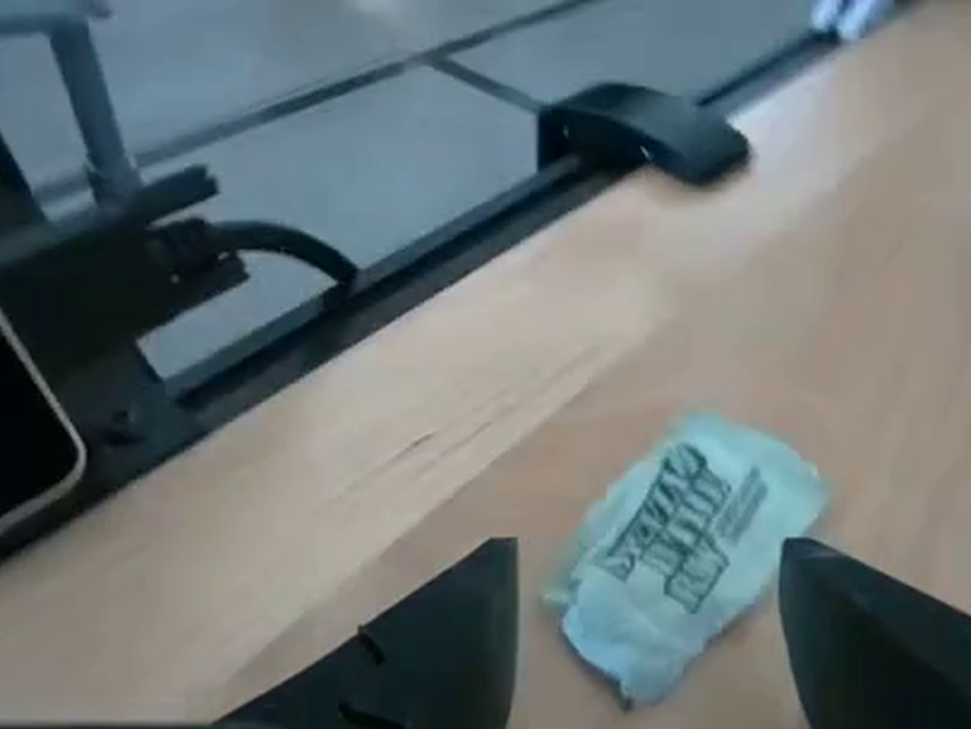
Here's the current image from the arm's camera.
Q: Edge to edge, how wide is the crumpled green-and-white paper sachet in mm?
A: For the crumpled green-and-white paper sachet, the width is 31 millimeters.
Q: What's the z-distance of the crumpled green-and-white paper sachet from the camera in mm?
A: From the lens, the crumpled green-and-white paper sachet is about 127 millimeters away.
